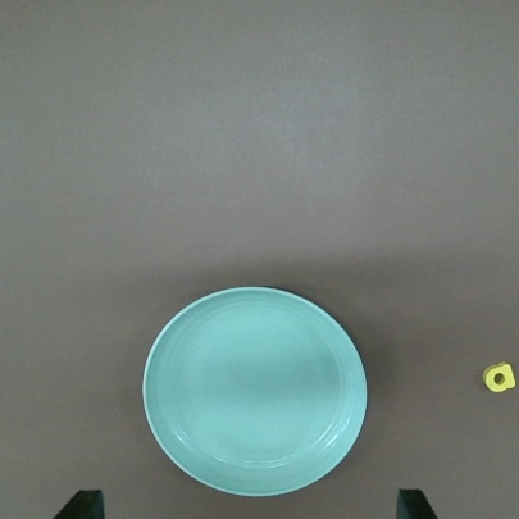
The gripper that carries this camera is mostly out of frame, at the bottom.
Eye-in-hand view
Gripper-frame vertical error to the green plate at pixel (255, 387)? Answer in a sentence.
The up/down move of the end effector in its own frame that lines it up with the green plate at pixel (255, 387) is 0.032 metres down.
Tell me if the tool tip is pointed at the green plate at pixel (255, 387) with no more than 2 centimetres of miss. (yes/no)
No
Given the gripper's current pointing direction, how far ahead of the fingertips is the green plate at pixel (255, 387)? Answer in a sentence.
The along-axis distance from the fingertips to the green plate at pixel (255, 387) works out to 0.292 metres.
